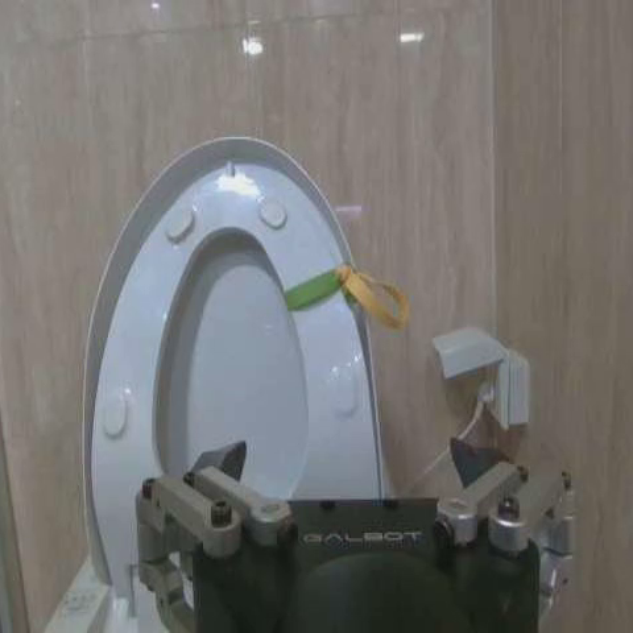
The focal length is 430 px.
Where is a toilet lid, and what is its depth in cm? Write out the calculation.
Position in the image: (202, 363)
Edges: (85, 377), (368, 345)
Size in pixels = sqrt((368 - 85)^2 + (377 - 345)^2) = 285 px
Actual size ≈ 37.3 cm
Depth = focal length * actual size / size in pixels = 430 * 37.3 / 285 = 56.3 cm
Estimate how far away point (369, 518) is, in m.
0.137
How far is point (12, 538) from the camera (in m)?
0.938
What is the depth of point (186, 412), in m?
0.616
